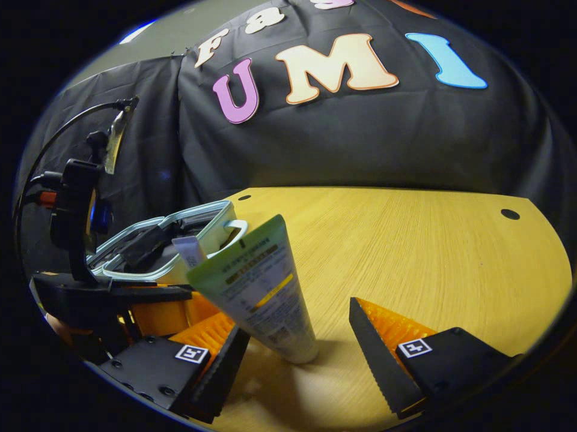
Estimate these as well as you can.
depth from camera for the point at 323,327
176 mm.
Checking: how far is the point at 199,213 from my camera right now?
494 mm.
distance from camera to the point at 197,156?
941 mm.
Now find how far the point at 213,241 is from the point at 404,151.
549 mm.
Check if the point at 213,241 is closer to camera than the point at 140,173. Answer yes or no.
Yes.
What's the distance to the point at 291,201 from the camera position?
581 mm.
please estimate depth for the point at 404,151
445 mm.
